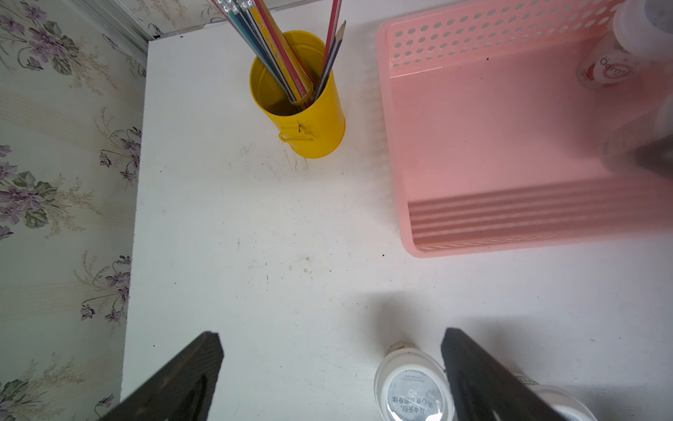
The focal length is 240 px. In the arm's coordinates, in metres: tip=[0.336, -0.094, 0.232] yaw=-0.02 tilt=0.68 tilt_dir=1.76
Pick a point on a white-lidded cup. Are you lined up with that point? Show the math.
White-lidded cup: at (414, 386)
Where the gripper would land if lowered straight down: (360, 283)
Gap right in the picture ≈ 0.050 m
Gap up in the picture ≈ -0.077 m
Picture right, in the arm's axes = (cos(yaw), sin(yaw)) = (cos(-0.02), sin(-0.02)) = (1.000, -0.020)
Picture up, in the arm's axes = (-sin(yaw), cos(yaw)) = (0.020, 1.000)
Move = gap right * picture right + gap up * picture up = 0.050 * (1.000, -0.020) + (-0.077) * (0.020, 1.000) = (0.048, -0.078) m
New position = tip + move = (0.336, -0.094) + (0.048, -0.078) = (0.384, -0.172) m
Length of the move = sqrt(0.048^2 + (-0.078)^2) = 0.092 m
Lined up (within 0.02 m)? 0.092 >= 0.02, so no
